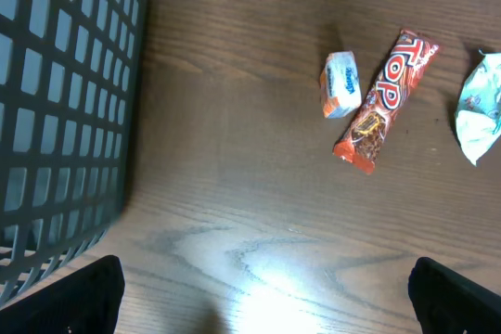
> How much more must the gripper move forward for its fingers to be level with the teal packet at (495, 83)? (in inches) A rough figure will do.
10 in
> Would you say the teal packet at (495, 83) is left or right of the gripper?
right
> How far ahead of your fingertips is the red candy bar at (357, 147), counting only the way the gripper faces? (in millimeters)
244 mm
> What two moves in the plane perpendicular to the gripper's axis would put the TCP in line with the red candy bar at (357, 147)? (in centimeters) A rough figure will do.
11 cm to the right and 6 cm down
